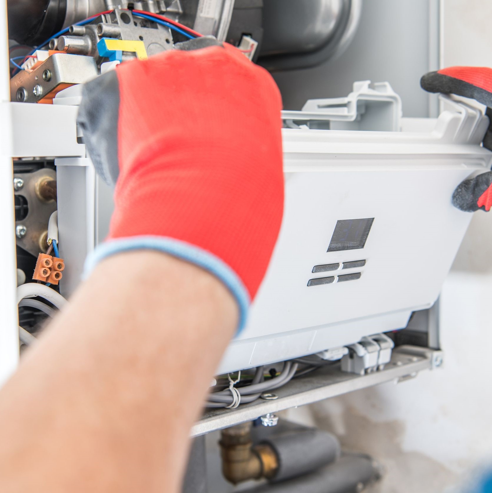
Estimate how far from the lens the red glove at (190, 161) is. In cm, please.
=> Approximately 41 cm.
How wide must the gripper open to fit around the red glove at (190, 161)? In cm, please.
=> 9 cm or so.
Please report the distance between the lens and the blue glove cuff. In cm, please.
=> About 38 cm from the camera.
